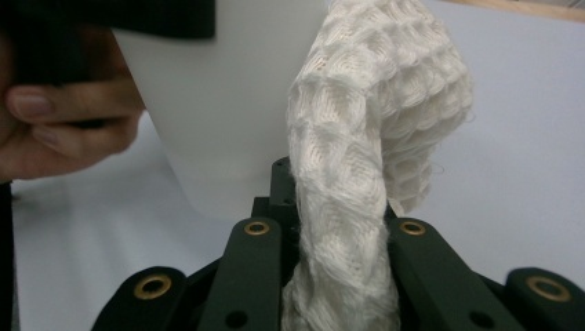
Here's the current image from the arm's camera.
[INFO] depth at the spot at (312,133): 7.4 cm
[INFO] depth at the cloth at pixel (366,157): 7.1 cm
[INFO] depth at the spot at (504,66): 26.0 cm
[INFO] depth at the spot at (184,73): 11.0 cm
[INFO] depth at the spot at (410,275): 6.2 cm
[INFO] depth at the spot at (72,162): 16.6 cm
